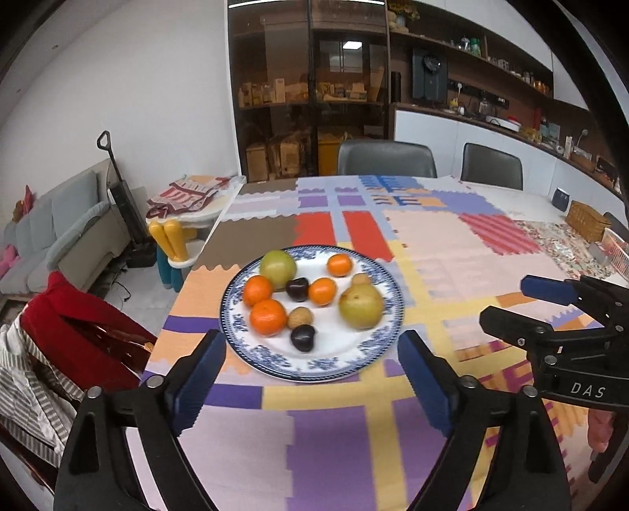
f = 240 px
Input: Say the depth of point [411, 100]. Use feet. Round it.
Output: 4 feet
Input: i need the depth for point [155, 160]
Use feet. Round it.
Output: 5 feet
Input: Say the depth of point [112, 177]. Use feet. Round it.
Output: 4 feet
Input: What's the depth to point [348, 138] in feet? Round it.
Output: 4 feet
Input: Q: distance between point [411, 100] and point [348, 138] in feet? Round it.
Output: 2 feet
Input: Not the pixel distance, the real one: how far is point [155, 160] from point [272, 427] in feet? Round it.
Output: 6 feet
Input: How far are point [112, 177] and point [187, 76] from each other in feet? Round it.
Output: 3 feet
